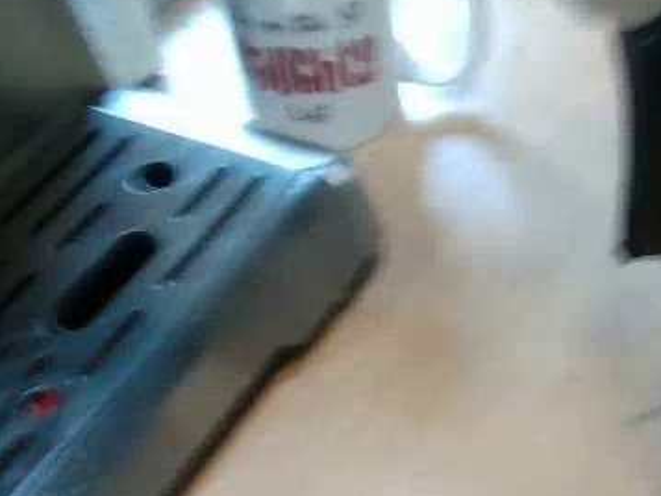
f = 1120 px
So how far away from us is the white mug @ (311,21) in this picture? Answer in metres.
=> 0.499 metres
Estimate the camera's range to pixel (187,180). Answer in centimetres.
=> 45.2 centimetres
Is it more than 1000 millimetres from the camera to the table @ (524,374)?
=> no
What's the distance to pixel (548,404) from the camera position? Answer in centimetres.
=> 42.0 centimetres
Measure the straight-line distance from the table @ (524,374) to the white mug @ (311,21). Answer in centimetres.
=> 18.2 centimetres
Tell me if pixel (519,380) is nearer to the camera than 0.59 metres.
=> yes
